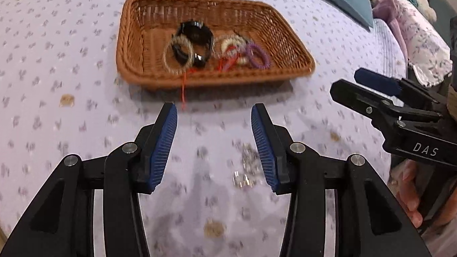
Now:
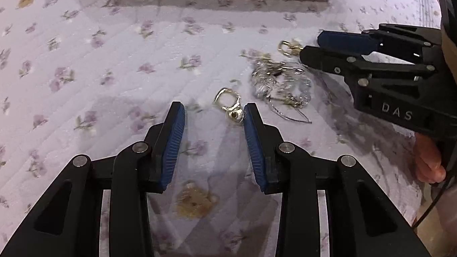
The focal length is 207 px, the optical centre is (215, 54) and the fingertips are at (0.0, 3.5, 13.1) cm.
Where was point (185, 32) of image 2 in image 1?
[195, 134]
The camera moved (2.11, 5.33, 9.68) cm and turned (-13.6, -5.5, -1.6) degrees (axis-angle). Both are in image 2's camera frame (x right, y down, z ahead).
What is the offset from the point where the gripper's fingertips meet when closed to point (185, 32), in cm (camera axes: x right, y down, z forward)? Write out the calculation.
In image 1: (195, 134)
Lens distortion: too large to triangulate
Depth ~ 15.8 cm
Right of the camera = (x - centre x) * depth / focal length = (185 - 215) * 15.8 / 207 = -2.3 cm
Down from the camera = (y - centre y) * depth / focal length = (32 - 54) * 15.8 / 207 = -1.7 cm
Offset = (right, down, depth) - fingertips = (-2.3, -1.7, 15.8) - (0.0, 3.5, 13.1) = (-2.3, -5.2, 2.7) cm
Would closing now pinch that exact spot? no
